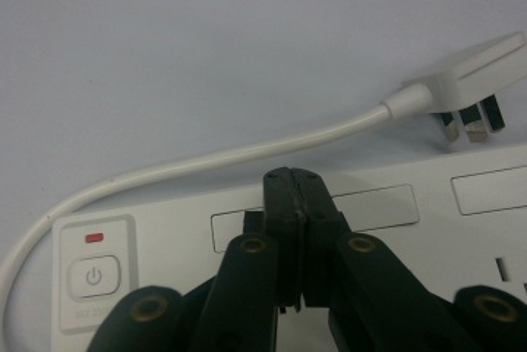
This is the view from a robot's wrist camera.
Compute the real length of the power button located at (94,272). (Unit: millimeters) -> Approximately 18 millimetres
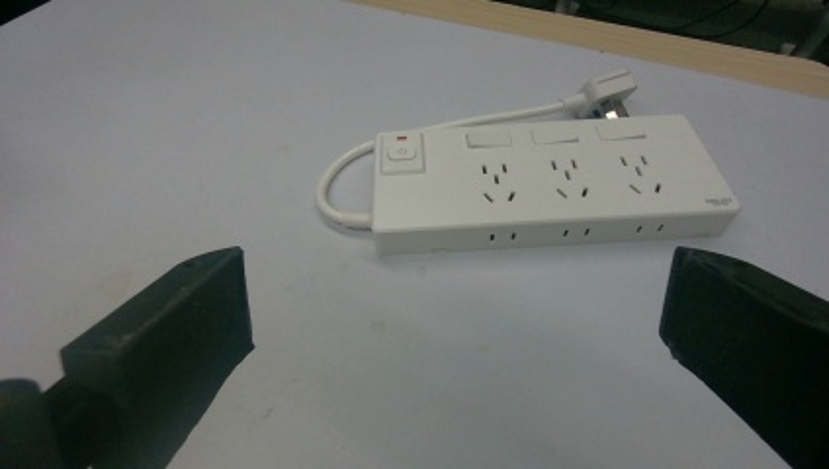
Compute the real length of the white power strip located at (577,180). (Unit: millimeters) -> Approximately 209 millimetres
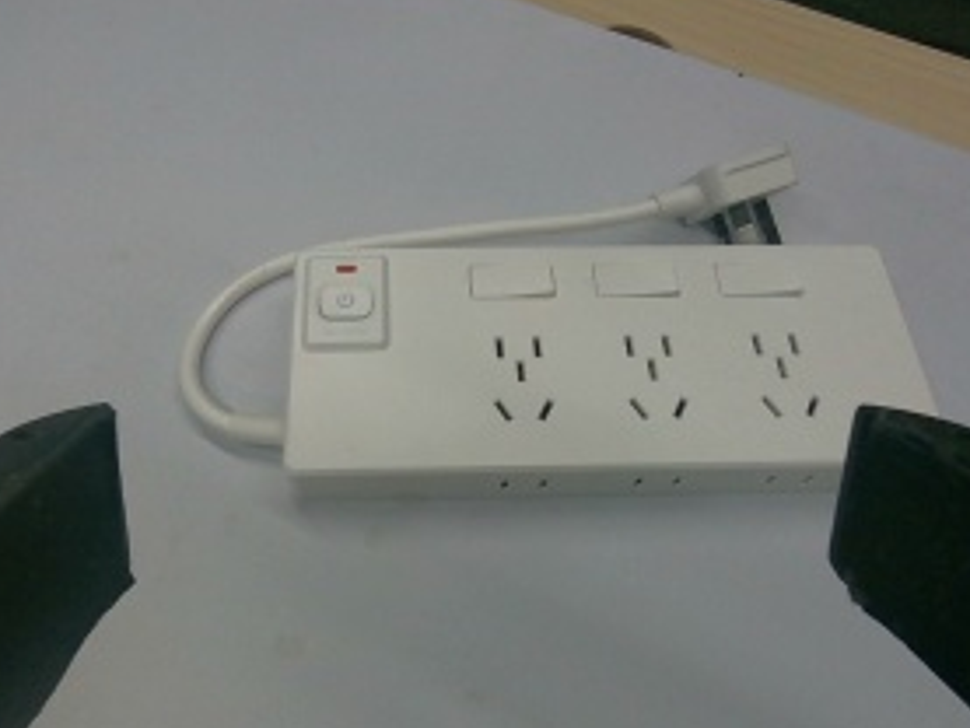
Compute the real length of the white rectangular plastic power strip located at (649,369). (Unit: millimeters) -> Approximately 209 millimetres
